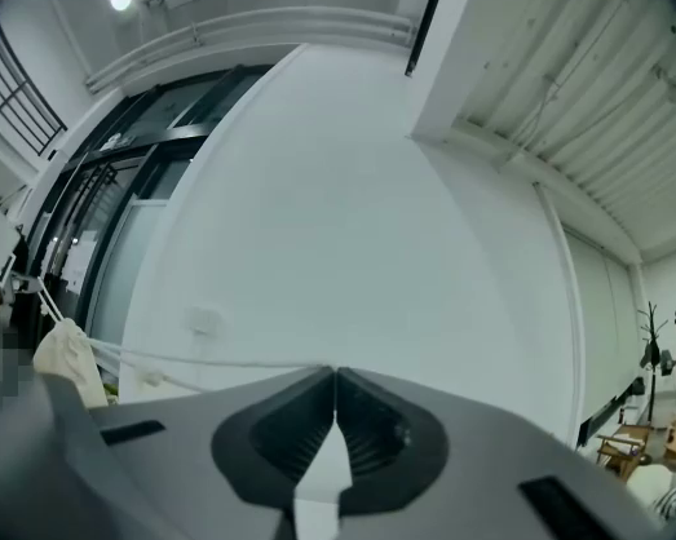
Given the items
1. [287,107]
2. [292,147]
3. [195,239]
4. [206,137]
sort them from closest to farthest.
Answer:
1. [195,239]
2. [292,147]
3. [287,107]
4. [206,137]

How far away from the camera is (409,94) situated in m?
1.035

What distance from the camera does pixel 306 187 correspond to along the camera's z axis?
2.651 ft

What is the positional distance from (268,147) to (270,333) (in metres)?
0.896

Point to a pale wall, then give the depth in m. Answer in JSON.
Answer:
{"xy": [350, 198], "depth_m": 0.807}

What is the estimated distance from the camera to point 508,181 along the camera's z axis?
3.327ft

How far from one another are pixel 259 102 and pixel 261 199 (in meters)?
0.926

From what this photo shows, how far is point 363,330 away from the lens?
63.5cm

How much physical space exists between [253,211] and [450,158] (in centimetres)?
113.9

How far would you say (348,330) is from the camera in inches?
24.85

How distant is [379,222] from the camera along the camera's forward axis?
778mm

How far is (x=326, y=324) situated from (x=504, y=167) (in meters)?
1.576

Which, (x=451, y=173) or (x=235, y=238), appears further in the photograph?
(x=451, y=173)

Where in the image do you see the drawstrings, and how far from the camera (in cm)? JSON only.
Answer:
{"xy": [222, 363], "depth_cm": 56.0}

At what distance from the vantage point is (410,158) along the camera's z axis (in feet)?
3.085

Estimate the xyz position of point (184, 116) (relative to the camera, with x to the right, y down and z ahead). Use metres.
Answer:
(-1.620, -1.612, 1.417)

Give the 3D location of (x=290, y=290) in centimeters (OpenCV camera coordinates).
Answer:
(-16.5, 6.9, 66.0)

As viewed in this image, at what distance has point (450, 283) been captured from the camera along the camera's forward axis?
719 millimetres

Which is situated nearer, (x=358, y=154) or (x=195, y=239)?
(x=195, y=239)
